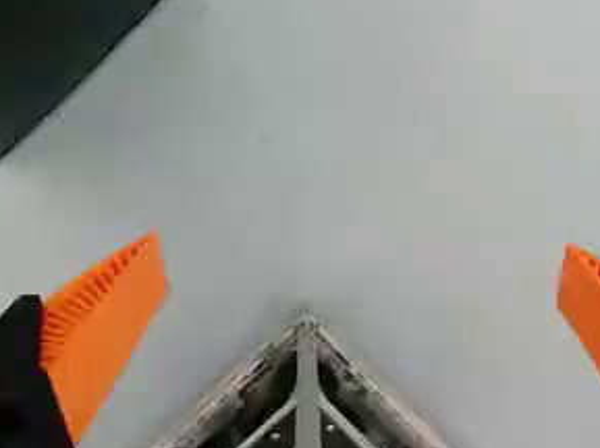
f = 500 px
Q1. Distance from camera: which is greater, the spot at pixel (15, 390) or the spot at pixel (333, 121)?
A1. the spot at pixel (333, 121)

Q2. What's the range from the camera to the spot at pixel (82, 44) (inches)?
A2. 28.7 inches

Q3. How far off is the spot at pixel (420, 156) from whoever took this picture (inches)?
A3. 34.5 inches

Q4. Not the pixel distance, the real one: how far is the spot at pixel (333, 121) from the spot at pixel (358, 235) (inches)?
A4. 8.3 inches

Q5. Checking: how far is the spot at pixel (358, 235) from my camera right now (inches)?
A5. 35.8 inches

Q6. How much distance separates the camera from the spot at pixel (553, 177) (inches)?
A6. 34.6 inches

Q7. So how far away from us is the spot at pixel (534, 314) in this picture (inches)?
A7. 36.8 inches

